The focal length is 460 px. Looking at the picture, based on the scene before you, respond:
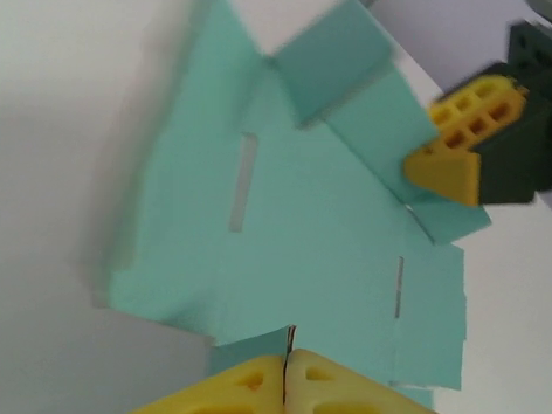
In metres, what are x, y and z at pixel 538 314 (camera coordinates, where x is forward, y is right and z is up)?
(0.435, 0.252, -0.103)

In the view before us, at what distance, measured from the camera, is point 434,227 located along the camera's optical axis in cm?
27.5

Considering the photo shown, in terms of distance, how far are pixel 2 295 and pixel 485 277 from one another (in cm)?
38.7

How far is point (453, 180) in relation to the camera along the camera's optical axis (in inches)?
9.00

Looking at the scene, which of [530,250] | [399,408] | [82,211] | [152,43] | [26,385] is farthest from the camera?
[530,250]

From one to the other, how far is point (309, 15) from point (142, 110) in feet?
1.16

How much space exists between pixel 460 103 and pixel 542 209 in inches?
17.78

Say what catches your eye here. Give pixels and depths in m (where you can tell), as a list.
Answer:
- white table (2, 103): 0.264 m
- paper box (305, 230)

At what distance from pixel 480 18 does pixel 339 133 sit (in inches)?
23.52

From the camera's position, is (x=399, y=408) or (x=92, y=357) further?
(x=92, y=357)

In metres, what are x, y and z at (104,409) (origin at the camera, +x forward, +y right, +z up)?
(0.196, -0.074, -0.087)

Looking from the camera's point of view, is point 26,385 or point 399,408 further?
point 26,385

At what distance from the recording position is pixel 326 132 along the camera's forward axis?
21.4 cm

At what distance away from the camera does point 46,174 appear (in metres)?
0.25

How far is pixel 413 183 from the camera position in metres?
0.25

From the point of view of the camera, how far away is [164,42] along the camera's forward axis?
1.261ft

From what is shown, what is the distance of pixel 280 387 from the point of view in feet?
0.25

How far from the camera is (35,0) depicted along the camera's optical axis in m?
0.33
